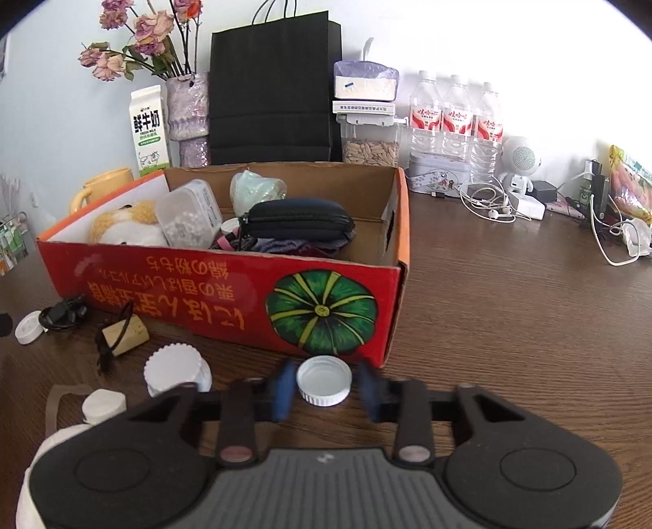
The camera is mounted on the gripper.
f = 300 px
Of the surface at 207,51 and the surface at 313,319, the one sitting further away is the surface at 207,51.
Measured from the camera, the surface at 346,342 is 6.5 inches away.
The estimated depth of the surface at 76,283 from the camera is 7.8 inches.
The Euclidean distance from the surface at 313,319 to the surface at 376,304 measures 1.4 inches.
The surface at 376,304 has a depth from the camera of 5.7 inches.
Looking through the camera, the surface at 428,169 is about 17.7 inches away.
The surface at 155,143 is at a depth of 20.0 inches.
